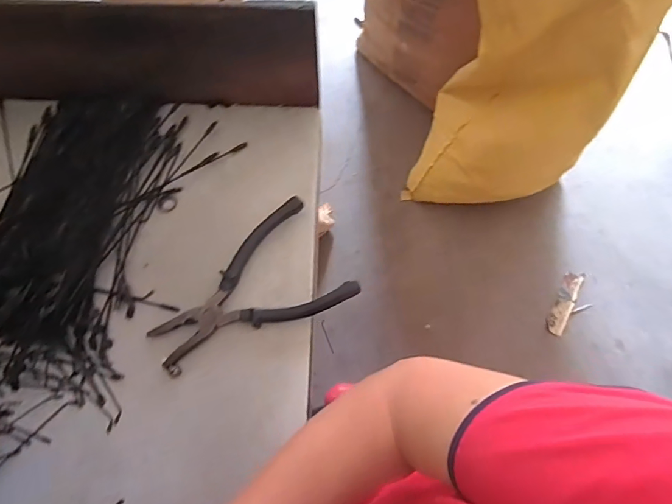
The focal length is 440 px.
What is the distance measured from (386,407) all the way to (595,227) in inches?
46.17

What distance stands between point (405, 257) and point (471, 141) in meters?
0.344

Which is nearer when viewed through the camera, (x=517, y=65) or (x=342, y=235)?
(x=517, y=65)

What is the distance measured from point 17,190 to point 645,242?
140.5cm

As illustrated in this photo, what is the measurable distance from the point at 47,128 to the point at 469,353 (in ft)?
3.431

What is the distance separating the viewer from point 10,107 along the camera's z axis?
0.430 meters

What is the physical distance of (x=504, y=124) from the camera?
971 millimetres

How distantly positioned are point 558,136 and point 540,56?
0.177m

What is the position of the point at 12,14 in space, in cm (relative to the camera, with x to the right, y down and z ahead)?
(-25.2, -18.5, 34.0)

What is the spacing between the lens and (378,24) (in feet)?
3.795

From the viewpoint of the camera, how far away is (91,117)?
43.9 centimetres

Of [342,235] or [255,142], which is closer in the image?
[255,142]

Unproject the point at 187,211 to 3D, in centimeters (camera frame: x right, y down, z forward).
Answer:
(-14.2, -3.9, 41.6)

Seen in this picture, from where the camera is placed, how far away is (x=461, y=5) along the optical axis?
903 millimetres

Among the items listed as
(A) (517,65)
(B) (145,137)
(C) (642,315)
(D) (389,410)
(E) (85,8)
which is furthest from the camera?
(C) (642,315)

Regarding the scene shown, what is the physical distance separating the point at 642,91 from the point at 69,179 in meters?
1.645

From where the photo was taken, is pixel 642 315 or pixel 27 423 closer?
pixel 27 423

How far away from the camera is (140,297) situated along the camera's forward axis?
1.261ft

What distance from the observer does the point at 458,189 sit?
1.146 meters

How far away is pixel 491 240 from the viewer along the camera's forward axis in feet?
3.909

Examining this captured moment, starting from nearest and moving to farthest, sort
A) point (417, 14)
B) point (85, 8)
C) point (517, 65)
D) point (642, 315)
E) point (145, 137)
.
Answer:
1. point (85, 8)
2. point (145, 137)
3. point (517, 65)
4. point (417, 14)
5. point (642, 315)

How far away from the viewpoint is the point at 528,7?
28.92 inches

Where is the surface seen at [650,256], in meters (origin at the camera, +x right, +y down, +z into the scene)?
(0.863, 0.013, 1.198)
